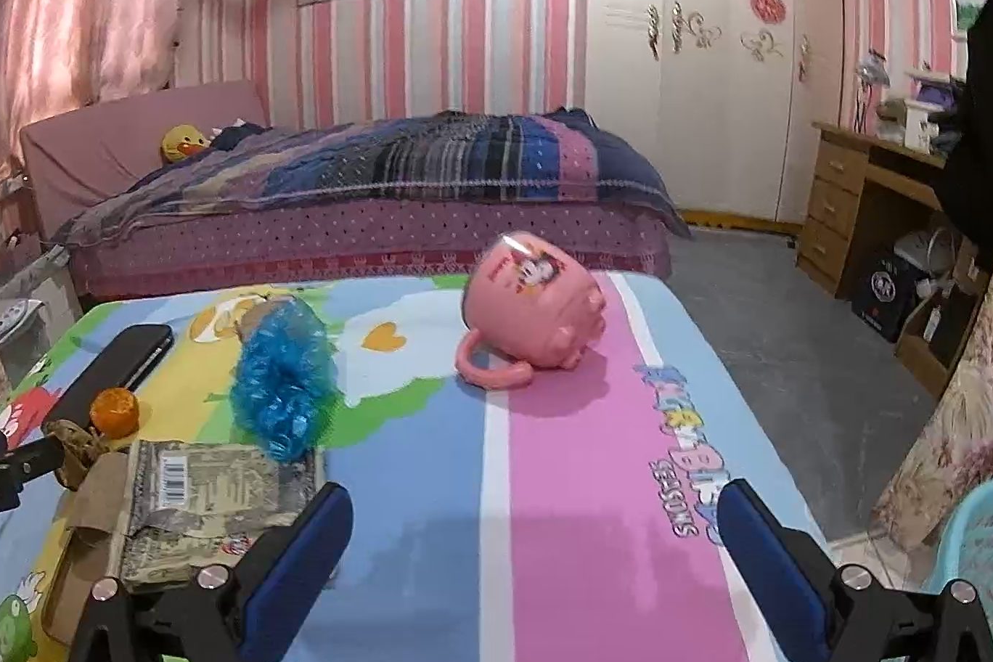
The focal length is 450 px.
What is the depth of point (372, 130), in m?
1.712
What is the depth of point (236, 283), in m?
1.038
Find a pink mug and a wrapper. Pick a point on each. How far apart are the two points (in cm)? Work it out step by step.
Pink mug: at (531, 319), depth ≈ 26.0 cm
Wrapper: at (205, 486), depth ≈ 18.3 cm
Gap in the image plane ≈ 19.5 cm
Depth gap = 26.0 - 18.3 = 7.7 cm
Distance = sqrt(gap in the image plane^2 + depth gap^2) = sqrt(19.5^2 + 7.7^2) = 21.0 cm
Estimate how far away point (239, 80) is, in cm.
213.9
